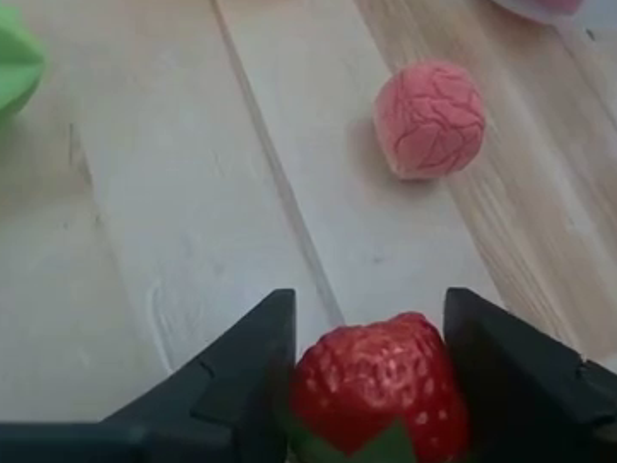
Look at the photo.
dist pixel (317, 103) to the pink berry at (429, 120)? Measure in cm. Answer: 3 centimeters
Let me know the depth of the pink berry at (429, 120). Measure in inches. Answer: 5 inches
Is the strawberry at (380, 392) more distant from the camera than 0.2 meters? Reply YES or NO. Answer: NO
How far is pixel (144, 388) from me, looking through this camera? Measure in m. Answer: 0.11 meters
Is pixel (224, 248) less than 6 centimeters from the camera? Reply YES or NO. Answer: NO
